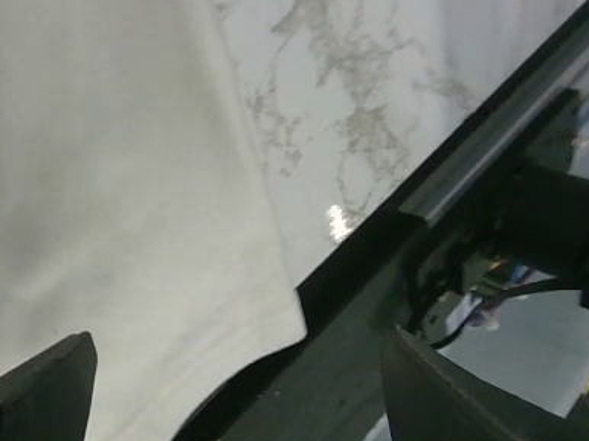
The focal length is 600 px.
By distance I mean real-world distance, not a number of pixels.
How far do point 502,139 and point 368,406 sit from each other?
0.18 metres

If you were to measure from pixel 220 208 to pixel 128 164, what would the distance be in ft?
0.15

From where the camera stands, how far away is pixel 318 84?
243mm

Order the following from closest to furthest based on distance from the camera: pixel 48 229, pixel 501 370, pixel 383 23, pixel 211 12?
pixel 48 229 < pixel 211 12 < pixel 383 23 < pixel 501 370

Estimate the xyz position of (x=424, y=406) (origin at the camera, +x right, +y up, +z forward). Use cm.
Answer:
(2.4, -3.5, 11.2)

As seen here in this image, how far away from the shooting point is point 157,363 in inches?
8.83

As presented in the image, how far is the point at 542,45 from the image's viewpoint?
0.41m

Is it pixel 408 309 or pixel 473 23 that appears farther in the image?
pixel 408 309

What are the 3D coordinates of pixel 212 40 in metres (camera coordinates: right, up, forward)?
(-0.027, 0.058, 0.197)

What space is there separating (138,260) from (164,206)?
20 millimetres

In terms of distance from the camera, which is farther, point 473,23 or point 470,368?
point 470,368

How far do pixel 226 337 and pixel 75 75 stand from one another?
13.0cm

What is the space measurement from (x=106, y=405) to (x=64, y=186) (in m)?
0.09

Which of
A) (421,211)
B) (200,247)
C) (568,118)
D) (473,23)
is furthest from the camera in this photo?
(568,118)

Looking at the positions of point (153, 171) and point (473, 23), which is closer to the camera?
point (153, 171)

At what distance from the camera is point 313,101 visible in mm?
245

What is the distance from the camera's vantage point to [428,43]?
29.4 cm

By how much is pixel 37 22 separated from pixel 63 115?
2.5 cm

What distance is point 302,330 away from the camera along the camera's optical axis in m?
0.29

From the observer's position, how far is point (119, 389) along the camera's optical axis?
214 millimetres

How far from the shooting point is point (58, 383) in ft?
0.37

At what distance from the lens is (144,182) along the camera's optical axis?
19.4cm

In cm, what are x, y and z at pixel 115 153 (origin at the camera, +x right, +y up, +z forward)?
(-5.5, 2.1, 18.2)
